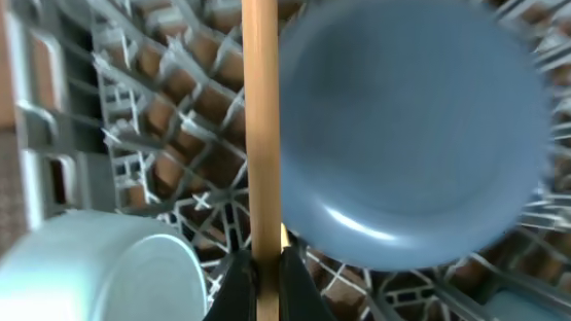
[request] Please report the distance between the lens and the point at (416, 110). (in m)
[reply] approx. 0.193 meters
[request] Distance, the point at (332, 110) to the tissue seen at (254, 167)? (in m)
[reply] not found
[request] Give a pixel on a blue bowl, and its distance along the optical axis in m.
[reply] (409, 125), 0.192 meters
